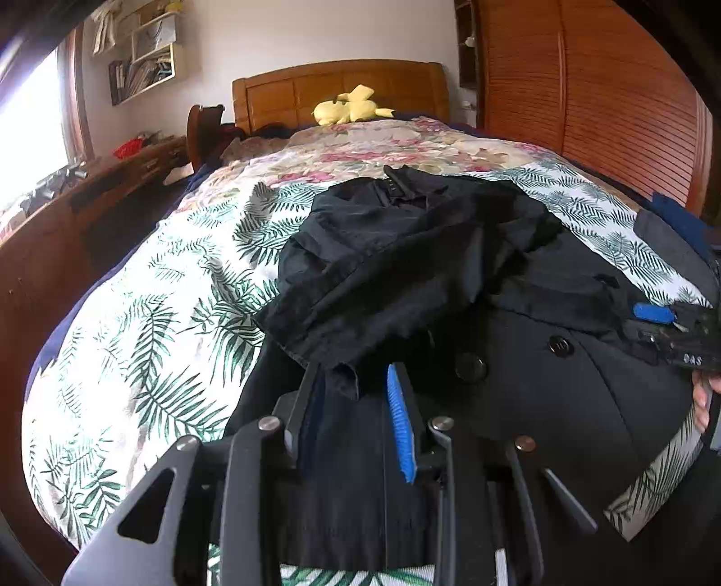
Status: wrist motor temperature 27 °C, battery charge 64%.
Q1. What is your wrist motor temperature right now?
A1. My wrist motor temperature is 27 °C.

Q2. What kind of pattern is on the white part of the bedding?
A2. It has a pattern of green, fern-like or palm-like leaves.

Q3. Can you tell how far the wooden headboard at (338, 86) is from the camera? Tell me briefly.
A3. About 141.2 centimetres from the camera.

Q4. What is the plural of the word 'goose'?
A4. Geese

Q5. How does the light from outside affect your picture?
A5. The window on the left is so bright that it's washed out to white.

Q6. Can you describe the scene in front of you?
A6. I'm looking at a bedroom with a large bed, and a dark garment with buttons is spread out on it. Wooden furniture stands on both sides, and there is something yellow and plush near the headboard. My gripper is at the bottom of the view, and part of a hand and another device show at the right edge.

